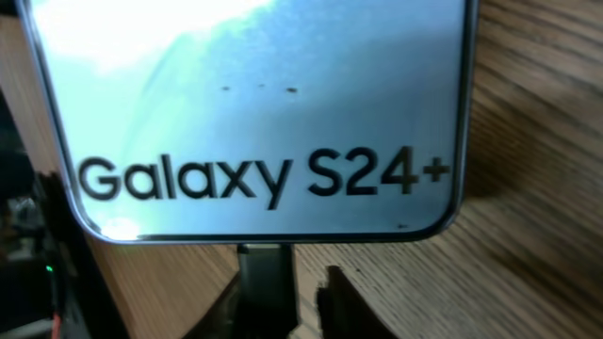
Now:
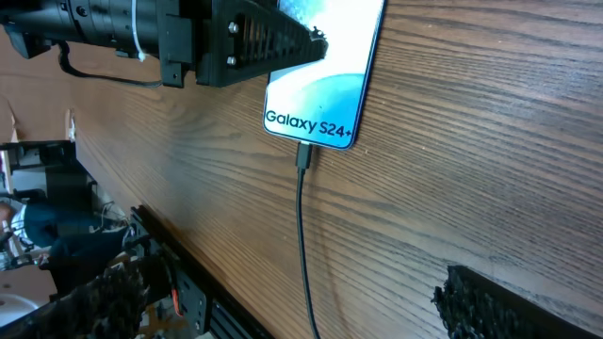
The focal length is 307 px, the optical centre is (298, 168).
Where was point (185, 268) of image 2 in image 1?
[80, 293]
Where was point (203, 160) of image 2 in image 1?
hidden
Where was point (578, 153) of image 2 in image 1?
out of view
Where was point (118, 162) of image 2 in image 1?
[39, 105]
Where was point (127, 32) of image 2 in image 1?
moved
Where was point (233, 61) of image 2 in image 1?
moved
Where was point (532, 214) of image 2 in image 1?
out of view
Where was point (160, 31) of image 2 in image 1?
out of view
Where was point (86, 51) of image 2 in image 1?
out of view
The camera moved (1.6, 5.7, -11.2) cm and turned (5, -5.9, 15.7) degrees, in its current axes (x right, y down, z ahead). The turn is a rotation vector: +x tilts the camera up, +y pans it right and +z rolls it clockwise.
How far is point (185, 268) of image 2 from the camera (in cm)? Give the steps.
In image 1: (80, 293)
Lens distortion: small
Corrected for the turn = (80, 293) rotated by (-5, 5.9, -15.7) degrees = (159, 367)
Disparity in y = 367 − 268 = 99 px
Pixels from centre = 367 − 168 = 199 px
Depth = (focal length × move down − pixels from centre × move ahead) ÷ disparity = (307 × 5.7 − 199 × (-11.2)) ÷ 99 = (1749.9 − (-2228.8)) ÷ 99 = 3978.7 ÷ 99 = 40.2 cm
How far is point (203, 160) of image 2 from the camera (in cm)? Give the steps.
In image 1: hidden, so can't triangulate
Depth by eye ≈ 38.4 cm
